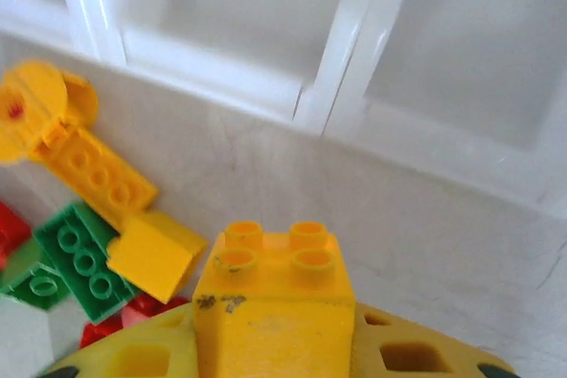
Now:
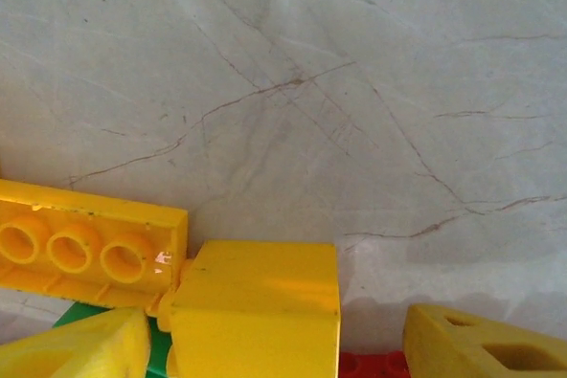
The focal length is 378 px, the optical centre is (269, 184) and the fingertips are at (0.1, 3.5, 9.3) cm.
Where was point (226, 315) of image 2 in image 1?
[151, 231]
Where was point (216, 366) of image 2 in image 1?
[133, 251]
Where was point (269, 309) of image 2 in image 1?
[169, 237]
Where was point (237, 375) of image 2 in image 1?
[138, 258]
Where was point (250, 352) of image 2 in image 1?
[150, 251]
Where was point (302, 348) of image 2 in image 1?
[171, 259]
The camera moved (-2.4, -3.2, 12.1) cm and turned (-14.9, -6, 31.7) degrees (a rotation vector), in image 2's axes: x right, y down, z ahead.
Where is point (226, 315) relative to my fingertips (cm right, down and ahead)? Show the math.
In image 1: (151, 231)
Lens distortion: small
With the camera's turn undone = (151, 231) rotated by (14.9, 6, -31.7) degrees = (207, 180)
Shift in y = 180 - 315 = -135 px
Pixels from centre = 180 - 184 = -4 px
Depth = (focal length * move down - pixels from centre * move ahead) / shift = (378 * (-3.2) - (-4) * 12.1) / (-135) = (-1209.6 - (-48.4)) / (-135) = -1161.2 / (-135) = 8.6 cm
Right of the camera = (x - centre x) * depth / focal length = (226 - 269) * 8.6 / 378 = -1.0 cm
Down from the camera = (y - centre y) * depth / focal length = (315 - 184) * 8.6 / 378 = 3.0 cm
Offset = (right, down, depth) - fingertips = (-1.0, 3.0, 8.6) - (0.1, 3.5, 9.3) = (-1.1, -0.5, -0.7) cm
Between the fingers? yes
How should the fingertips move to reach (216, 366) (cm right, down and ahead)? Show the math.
In image 1: (133, 251)
Lens distortion: small
With the camera's turn undone = (133, 251) rotated by (14.9, 6, -31.7) degrees = (204, 204)
Shift in y = 204 - 366 = -162 px
Pixels from centre = 204 - 184 = 20 px
Depth = (focal length * move down - pixels from centre * move ahead) / shift = (378 * (-3.2) - 20 * 12.1) / (-162) = (-1209.6 - 242) / (-162) = -1451.6 / (-162) = 9.0 cm
Right of the camera = (x - centre x) * depth / focal length = (216 - 269) * 9.0 / 378 = -1.3 cm
Down from the camera = (y - centre y) * depth / focal length = (366 - 184) * 9.0 / 378 = 4.3 cm
Offset = (right, down, depth) - fingertips = (-1.3, 4.3, 9.0) - (0.1, 3.5, 9.3) = (-1.4, 0.8, -0.3) cm
Between the fingers? yes
